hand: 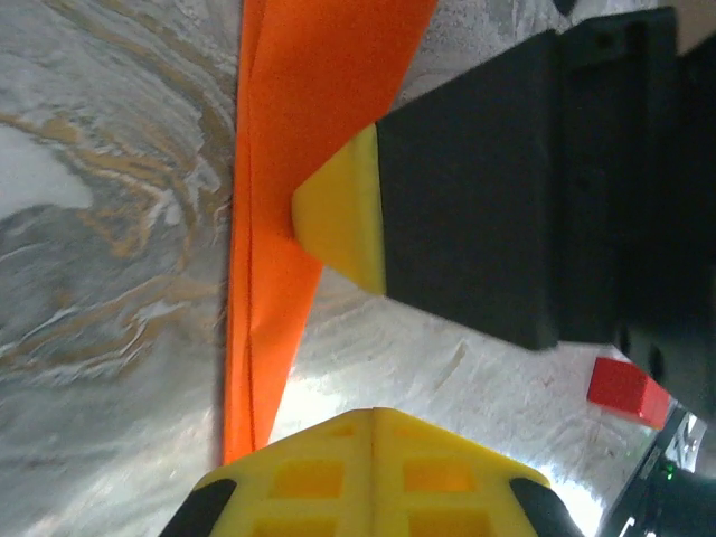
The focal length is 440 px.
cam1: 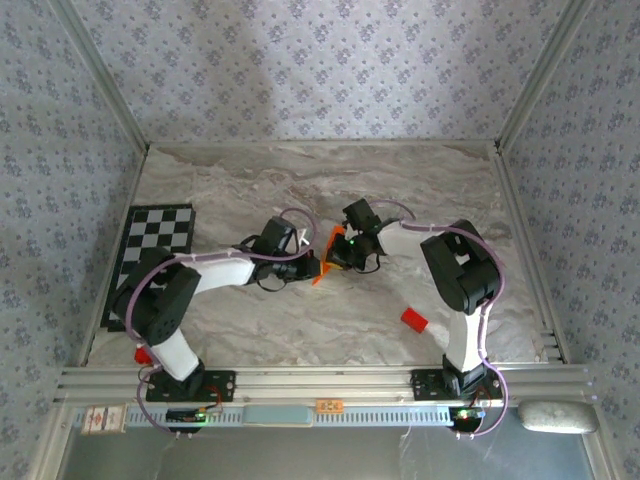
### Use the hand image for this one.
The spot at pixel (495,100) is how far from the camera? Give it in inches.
3.0in

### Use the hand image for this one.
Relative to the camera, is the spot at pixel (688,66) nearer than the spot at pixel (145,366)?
Yep

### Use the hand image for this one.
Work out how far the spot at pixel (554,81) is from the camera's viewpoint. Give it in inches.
3.0in

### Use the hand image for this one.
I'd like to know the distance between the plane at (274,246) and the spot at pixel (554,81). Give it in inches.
2.9in

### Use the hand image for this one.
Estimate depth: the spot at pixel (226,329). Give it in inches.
4.4in

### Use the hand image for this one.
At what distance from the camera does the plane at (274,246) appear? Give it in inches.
4.6in

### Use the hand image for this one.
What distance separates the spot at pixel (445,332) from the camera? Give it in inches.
6.7in

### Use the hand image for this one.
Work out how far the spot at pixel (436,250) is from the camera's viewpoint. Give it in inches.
3.2in

